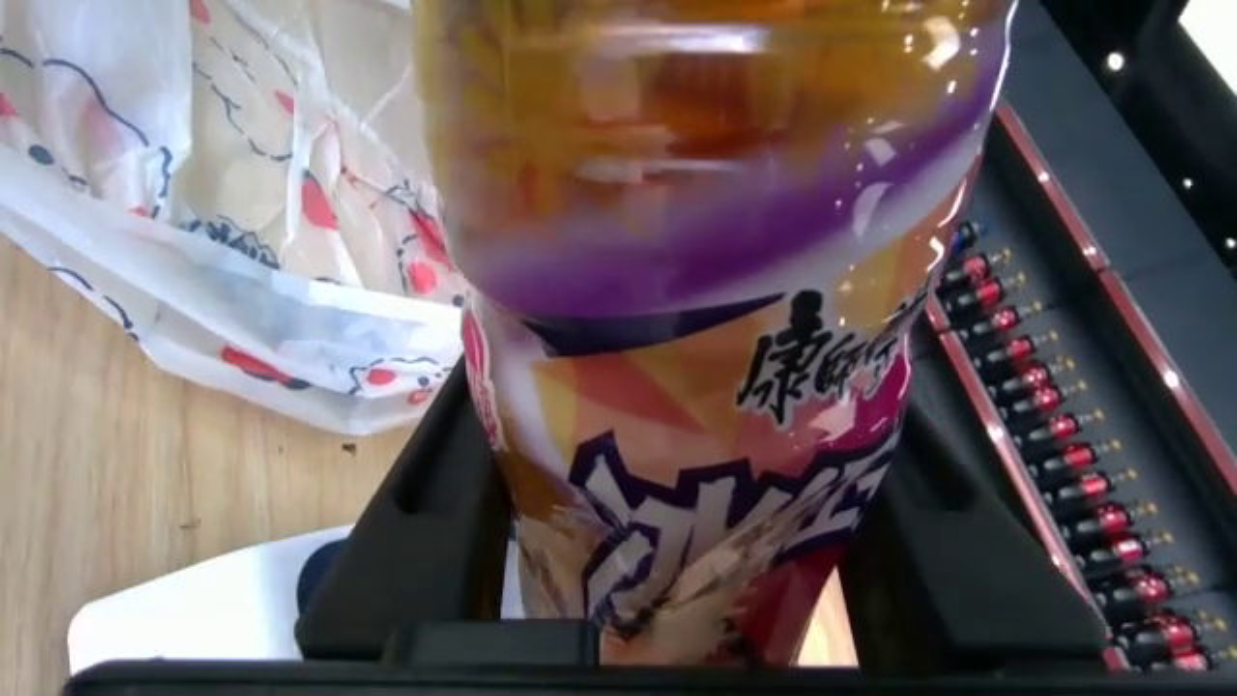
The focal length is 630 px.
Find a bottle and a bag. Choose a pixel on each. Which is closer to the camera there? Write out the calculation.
Bottle: at (1079, 455), depth ≈ 147.0 cm
Bag: at (217, 192), depth ≈ 24.3 cm
Depths: 24.3 < 147.0
Closer: bag
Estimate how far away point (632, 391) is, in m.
0.07
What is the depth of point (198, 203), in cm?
23.1
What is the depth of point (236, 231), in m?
0.24
